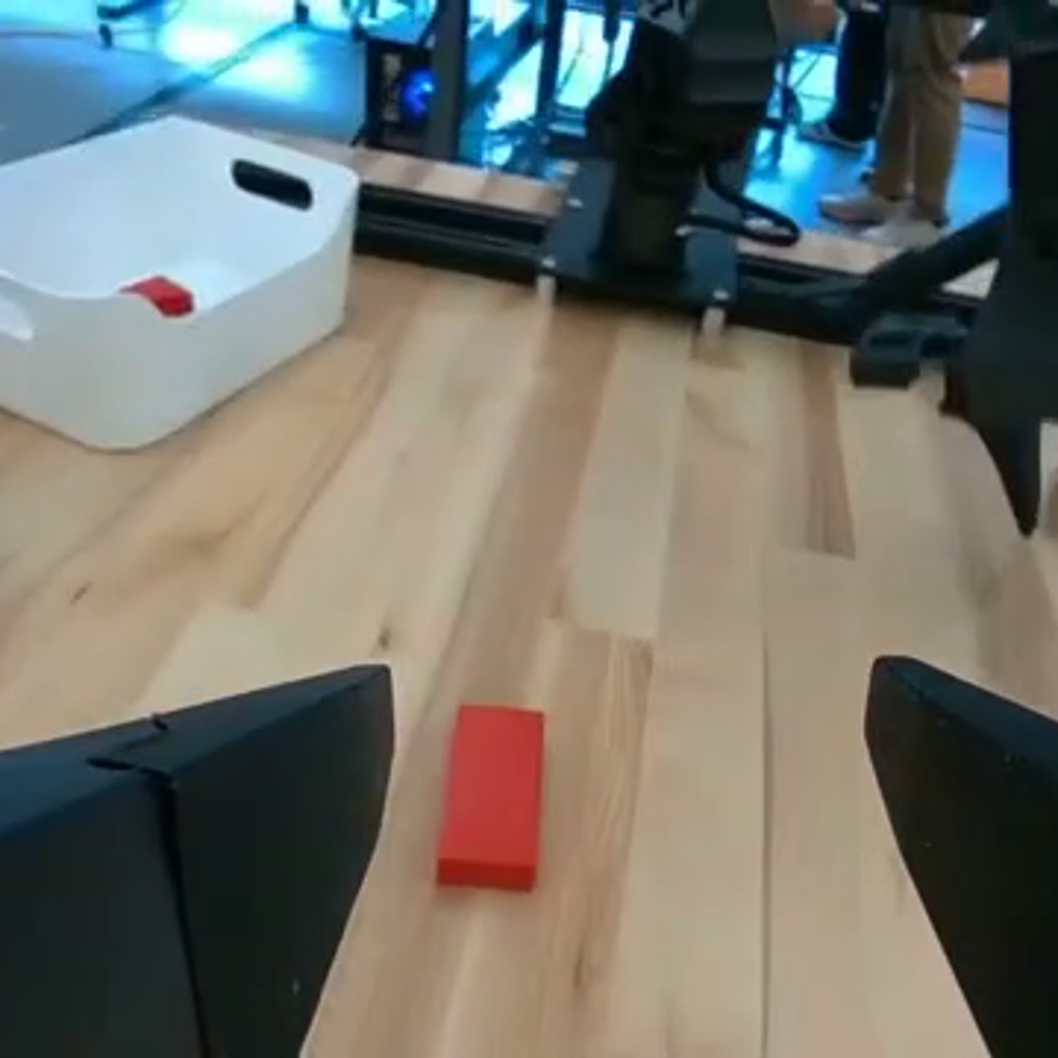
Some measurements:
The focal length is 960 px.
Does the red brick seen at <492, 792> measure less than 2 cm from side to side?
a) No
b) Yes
a) No
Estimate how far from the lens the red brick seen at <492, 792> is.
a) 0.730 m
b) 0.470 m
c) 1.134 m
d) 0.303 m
d) 0.303 m
